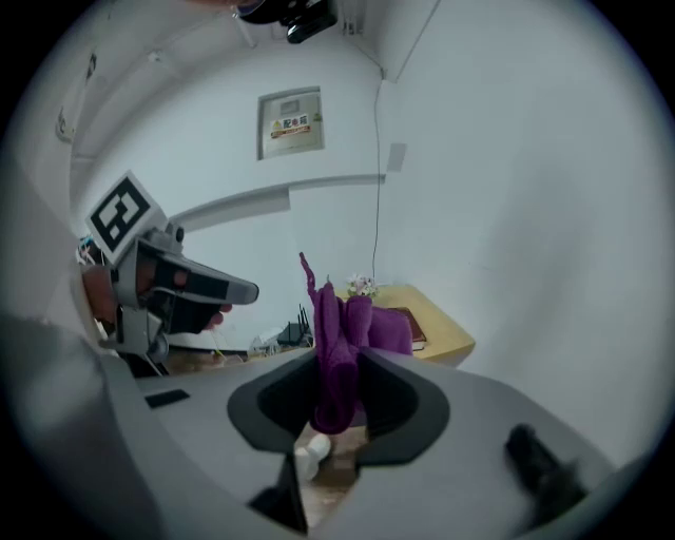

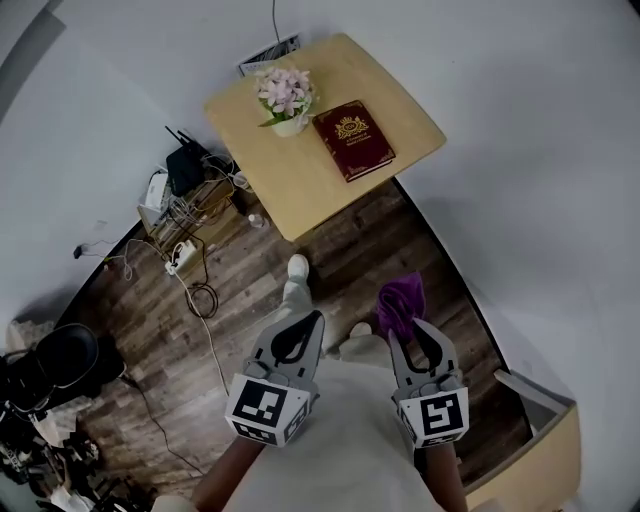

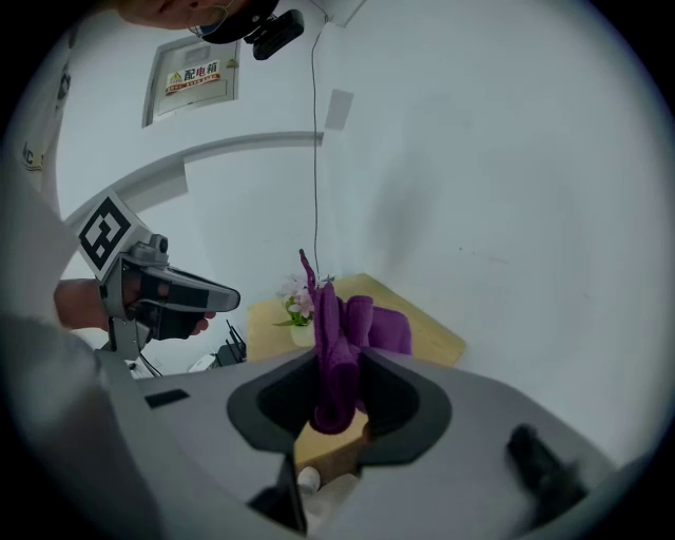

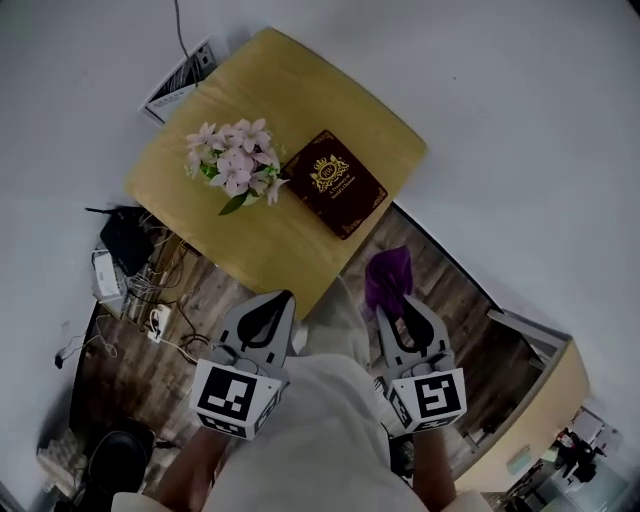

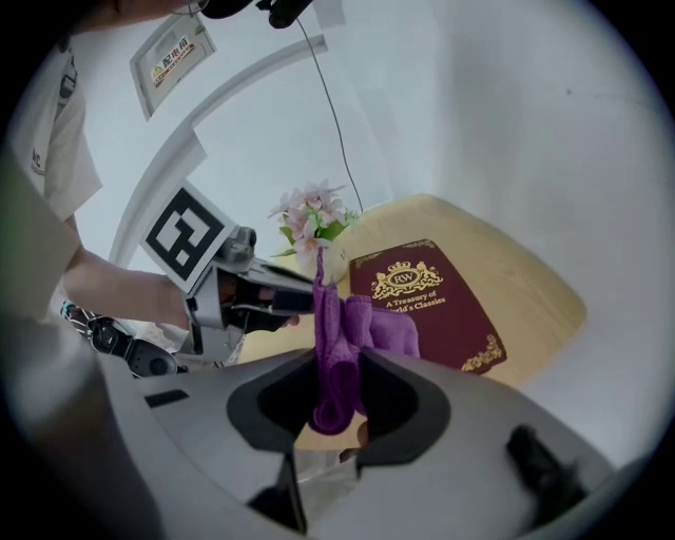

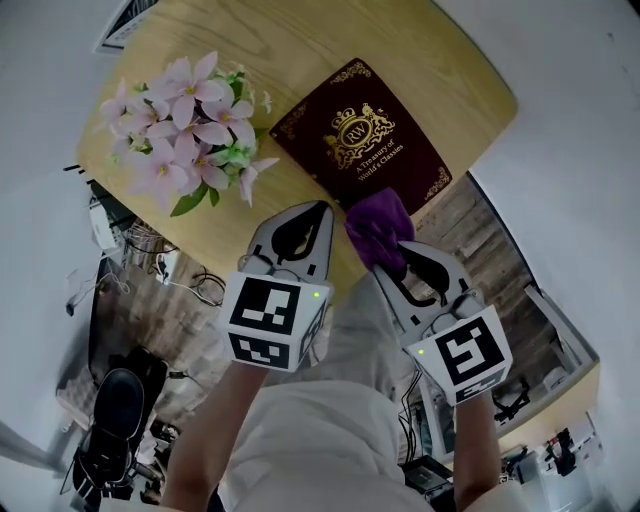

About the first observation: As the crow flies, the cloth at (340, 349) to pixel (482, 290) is 62.7 centimeters.
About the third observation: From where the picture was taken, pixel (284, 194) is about 70.9 centimeters away.
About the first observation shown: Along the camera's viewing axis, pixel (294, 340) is 114.1 centimeters out.
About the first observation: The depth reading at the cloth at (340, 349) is 9.3 centimeters.
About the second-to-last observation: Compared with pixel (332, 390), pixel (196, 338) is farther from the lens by 3.4 centimeters.
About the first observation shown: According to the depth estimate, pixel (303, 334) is 119.3 centimeters from the camera.
